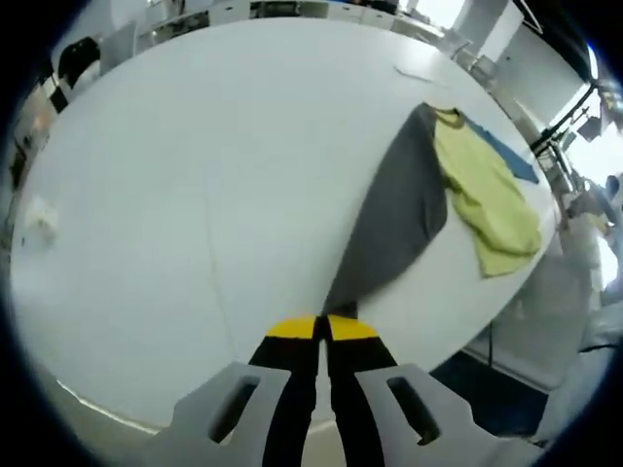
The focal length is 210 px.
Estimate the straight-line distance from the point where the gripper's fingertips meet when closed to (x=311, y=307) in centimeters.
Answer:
6.5

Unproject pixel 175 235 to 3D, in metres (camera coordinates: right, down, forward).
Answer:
(-0.156, 0.009, 0.183)

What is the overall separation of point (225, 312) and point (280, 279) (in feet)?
0.210

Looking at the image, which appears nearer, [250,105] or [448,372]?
[448,372]

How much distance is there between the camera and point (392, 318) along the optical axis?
19.0cm

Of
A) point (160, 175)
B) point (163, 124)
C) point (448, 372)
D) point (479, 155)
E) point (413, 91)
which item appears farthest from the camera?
point (413, 91)

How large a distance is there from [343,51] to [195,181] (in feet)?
1.686

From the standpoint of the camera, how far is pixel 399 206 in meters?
0.240

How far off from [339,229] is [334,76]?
0.328 meters

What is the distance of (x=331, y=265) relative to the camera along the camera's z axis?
7.92 inches

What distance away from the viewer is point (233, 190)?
0.213 meters

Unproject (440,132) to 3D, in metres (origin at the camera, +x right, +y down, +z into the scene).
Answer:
(0.232, -0.183, 0.318)

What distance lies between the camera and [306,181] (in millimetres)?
230

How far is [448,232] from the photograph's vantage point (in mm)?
241

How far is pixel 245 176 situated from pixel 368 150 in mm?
165

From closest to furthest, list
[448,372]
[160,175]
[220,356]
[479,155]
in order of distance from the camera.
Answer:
[220,356] → [448,372] → [160,175] → [479,155]

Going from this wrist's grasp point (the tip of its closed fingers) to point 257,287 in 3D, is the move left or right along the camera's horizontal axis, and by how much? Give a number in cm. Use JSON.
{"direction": "left", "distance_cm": 5.6}

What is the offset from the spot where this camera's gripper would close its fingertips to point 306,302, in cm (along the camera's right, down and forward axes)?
(-1.1, 1.9, 6.0)

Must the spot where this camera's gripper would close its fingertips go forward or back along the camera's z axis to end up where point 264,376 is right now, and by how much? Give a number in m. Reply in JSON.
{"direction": "back", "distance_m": 0.069}

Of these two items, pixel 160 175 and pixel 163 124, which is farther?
pixel 163 124

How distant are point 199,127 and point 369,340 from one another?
0.321m

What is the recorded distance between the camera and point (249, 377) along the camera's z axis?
5.4cm

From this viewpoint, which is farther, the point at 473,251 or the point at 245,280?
the point at 473,251

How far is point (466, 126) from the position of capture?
36.2 cm

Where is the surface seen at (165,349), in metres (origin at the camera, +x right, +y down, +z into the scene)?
(-0.158, 0.125, 0.139)

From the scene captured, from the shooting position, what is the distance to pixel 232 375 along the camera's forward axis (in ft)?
0.174

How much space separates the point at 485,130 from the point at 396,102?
321 mm
